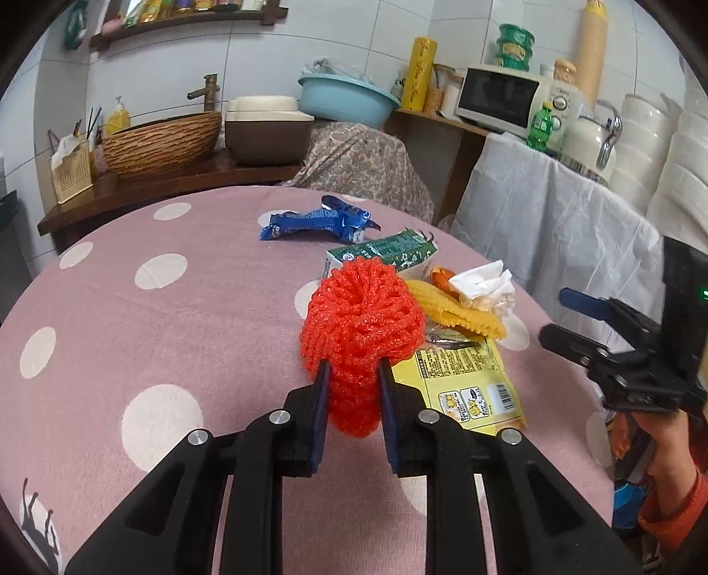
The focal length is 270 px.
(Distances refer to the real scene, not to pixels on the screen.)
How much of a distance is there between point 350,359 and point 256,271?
20.5cm

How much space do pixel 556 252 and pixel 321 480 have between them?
2.215ft

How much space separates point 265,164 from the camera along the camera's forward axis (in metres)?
0.60

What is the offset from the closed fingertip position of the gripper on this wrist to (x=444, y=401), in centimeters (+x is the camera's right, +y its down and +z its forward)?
(6.8, 4.5, 5.8)

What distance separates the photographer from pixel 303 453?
0.07 metres

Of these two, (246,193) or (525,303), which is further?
(246,193)

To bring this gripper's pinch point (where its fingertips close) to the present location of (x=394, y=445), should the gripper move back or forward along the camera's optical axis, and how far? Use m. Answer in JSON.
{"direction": "back", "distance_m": 0.062}

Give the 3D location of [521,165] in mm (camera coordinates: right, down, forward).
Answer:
(448, -354, 570)

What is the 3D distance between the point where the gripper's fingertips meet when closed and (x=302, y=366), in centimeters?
8.5

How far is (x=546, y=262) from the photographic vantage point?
0.56 metres

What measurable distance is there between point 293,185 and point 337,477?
0.66m

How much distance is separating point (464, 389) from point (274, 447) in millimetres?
177

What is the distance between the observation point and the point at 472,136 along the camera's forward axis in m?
0.84

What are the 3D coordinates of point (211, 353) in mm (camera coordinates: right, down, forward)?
(-116, 45, 193)

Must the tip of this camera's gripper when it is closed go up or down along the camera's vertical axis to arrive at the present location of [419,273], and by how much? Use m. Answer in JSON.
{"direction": "up", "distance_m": 0.060}

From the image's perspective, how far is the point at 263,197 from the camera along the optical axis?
0.43m

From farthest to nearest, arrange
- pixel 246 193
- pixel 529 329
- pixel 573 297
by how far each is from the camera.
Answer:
pixel 246 193 > pixel 529 329 > pixel 573 297

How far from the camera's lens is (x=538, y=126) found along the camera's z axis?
1.628 ft

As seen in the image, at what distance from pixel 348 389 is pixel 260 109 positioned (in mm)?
638

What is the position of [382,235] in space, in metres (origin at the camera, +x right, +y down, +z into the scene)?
(0.041, -0.090, 0.392)

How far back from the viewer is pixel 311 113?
71.4 centimetres

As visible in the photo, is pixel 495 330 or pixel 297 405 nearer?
pixel 297 405

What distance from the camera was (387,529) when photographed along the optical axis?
0.12 meters

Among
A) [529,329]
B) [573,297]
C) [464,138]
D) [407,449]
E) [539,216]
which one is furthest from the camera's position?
[464,138]

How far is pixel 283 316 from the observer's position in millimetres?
239

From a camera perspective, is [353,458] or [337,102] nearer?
[353,458]

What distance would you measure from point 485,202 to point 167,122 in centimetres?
87.0
